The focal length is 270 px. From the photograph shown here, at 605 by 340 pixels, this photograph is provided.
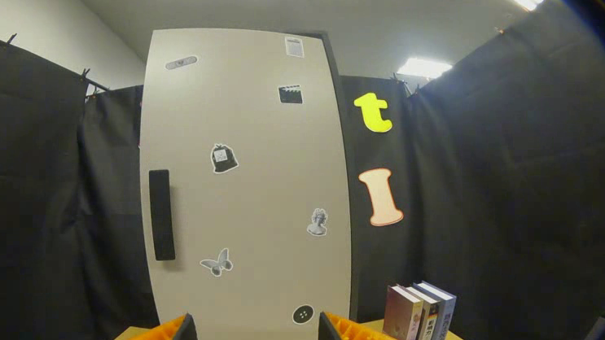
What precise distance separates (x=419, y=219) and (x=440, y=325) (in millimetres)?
1054

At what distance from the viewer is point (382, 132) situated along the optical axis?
6.015 feet

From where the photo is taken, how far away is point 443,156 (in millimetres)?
1515

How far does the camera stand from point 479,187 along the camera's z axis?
1.172m

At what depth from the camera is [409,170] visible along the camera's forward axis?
168.3cm

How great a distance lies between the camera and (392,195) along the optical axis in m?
1.573

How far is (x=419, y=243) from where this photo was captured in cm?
142.8

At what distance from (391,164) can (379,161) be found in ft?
0.283

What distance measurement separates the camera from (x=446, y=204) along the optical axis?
1.386 m

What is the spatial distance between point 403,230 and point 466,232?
0.396 metres

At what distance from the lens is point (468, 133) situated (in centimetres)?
131.6

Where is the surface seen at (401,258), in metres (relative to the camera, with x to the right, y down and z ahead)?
(0.580, 0.549, 1.375)

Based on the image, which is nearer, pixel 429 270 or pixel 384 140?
pixel 429 270

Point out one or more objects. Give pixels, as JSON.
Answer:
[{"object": "black vertical handle", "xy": [160, 215]}, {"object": "tall pale cabinet", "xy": [247, 203]}]

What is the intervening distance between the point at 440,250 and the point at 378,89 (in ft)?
4.855

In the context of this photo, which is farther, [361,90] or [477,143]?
[361,90]

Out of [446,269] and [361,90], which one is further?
[361,90]

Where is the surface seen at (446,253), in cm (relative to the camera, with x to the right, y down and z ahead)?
(82.3, 48.7, 126.6)
